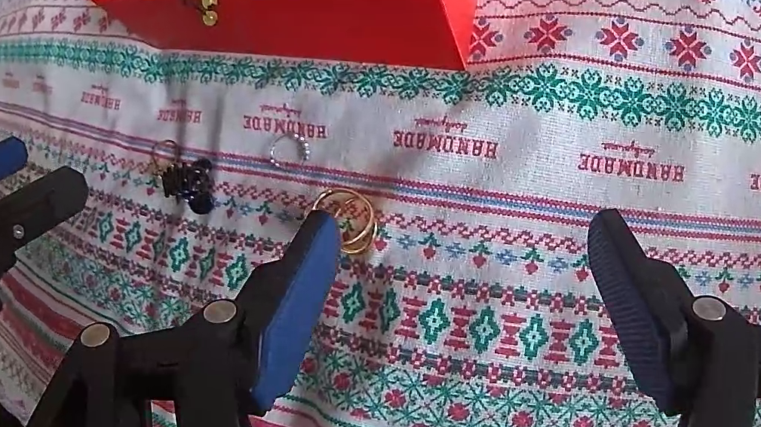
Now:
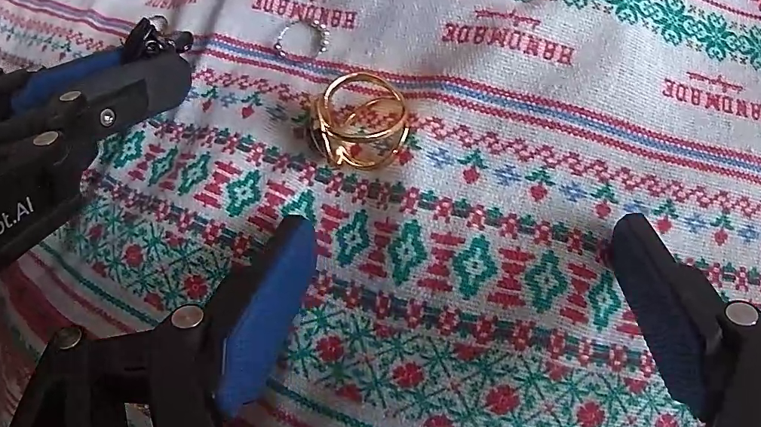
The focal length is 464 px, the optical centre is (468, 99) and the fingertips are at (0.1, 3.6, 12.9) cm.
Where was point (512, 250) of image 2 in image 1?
[460, 308]
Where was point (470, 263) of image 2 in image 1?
[431, 319]
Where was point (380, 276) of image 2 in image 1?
[373, 328]
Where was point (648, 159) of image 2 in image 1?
[566, 225]
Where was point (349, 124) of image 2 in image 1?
[338, 216]
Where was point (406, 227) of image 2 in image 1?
[387, 294]
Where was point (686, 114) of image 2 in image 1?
[600, 183]
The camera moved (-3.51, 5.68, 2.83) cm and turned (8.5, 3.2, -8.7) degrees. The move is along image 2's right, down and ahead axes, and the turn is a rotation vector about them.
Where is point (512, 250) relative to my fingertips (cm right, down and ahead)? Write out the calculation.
Same point in image 1: (460, 308)
Lens distortion: too large to triangulate
Estimated depth ≈ 11.2 cm
Right of the camera ≈ 1.1 cm
Down from the camera ≈ 3.8 cm
From the fingertips = (right, down, depth) − fingertips = (1.1, 3.8, 11.2) − (0.1, 3.6, 12.9) = (1.0, 0.2, -1.7) cm
Between the fingers? yes
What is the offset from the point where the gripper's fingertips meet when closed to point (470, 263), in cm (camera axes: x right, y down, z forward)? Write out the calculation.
Same point in image 1: (431, 319)
Lens distortion: too large to triangulate
Estimated depth ≈ 11.0 cm
Right of the camera ≈ 0.0 cm
Down from the camera ≈ 4.1 cm
From the fingertips = (right, down, depth) − fingertips = (0.0, 4.1, 11.0) − (0.1, 3.6, 12.9) = (-0.1, 0.5, -1.9) cm
Between the fingers? yes
